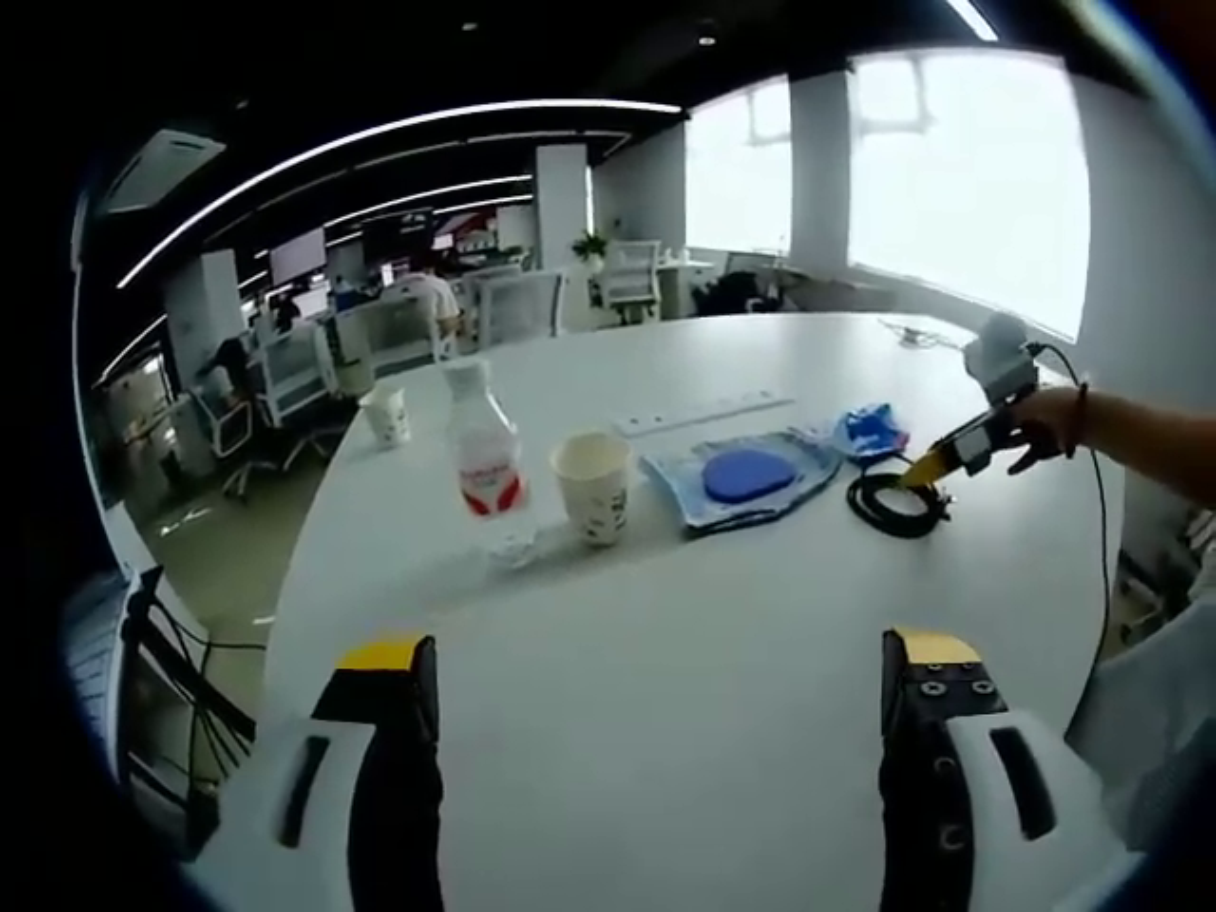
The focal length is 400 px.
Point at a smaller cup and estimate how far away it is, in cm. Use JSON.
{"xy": [382, 403], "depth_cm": 49.0}
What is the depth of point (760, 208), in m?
3.000
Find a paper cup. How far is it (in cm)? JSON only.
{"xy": [589, 464], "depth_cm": 35.0}
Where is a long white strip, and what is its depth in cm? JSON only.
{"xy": [521, 198], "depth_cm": 494.8}
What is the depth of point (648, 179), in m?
4.257
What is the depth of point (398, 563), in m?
0.328
